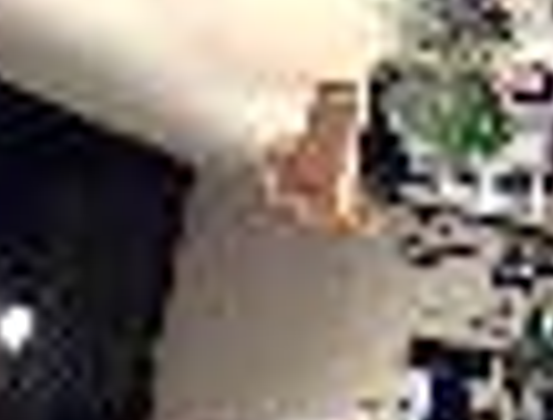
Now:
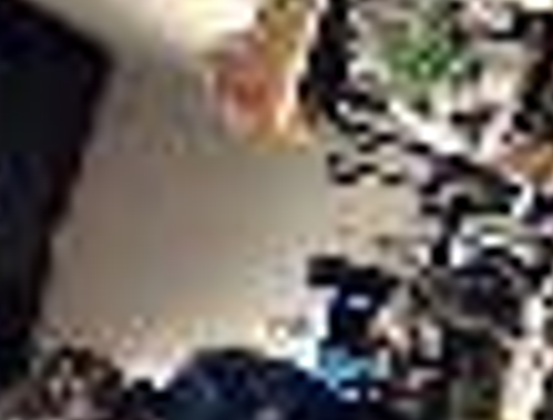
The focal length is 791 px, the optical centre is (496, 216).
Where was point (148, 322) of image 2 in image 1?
[245, 419]
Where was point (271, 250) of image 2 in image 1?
[363, 339]
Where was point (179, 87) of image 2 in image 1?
[248, 190]
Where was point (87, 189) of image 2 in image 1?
[178, 299]
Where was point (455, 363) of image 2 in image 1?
out of view
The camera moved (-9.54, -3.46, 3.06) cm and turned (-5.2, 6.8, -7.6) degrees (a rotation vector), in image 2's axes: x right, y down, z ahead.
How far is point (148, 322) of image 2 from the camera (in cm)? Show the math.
Same point in image 1: (245, 419)
Lens distortion: too large to triangulate
Depth by eye ~ 563.0 cm
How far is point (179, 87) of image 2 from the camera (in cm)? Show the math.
Same point in image 1: (248, 190)
Lens distortion: too large to triangulate
Depth by eye ~ 564.4 cm
